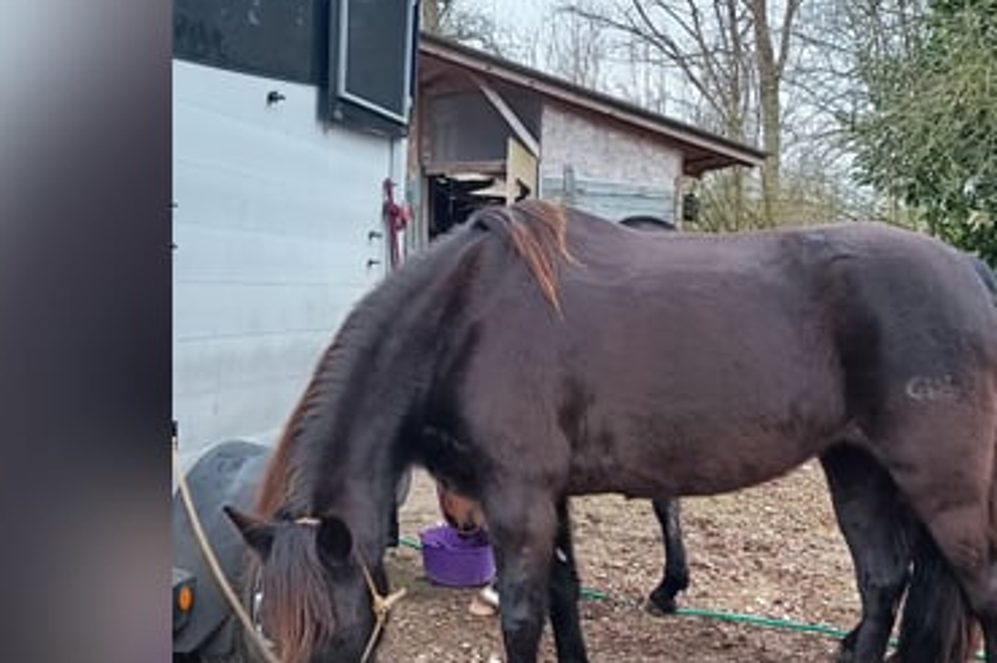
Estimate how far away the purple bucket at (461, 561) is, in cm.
446.1
